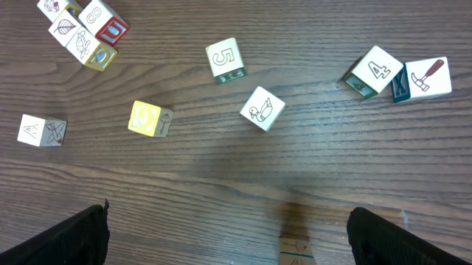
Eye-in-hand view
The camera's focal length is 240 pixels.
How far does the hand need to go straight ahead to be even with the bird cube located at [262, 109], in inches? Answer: About 5.2 in.
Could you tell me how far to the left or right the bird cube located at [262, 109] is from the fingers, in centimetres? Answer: 2.5 cm to the right.
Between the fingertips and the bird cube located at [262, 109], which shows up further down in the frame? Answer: The fingertips.
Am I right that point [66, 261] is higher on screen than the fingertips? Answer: No.
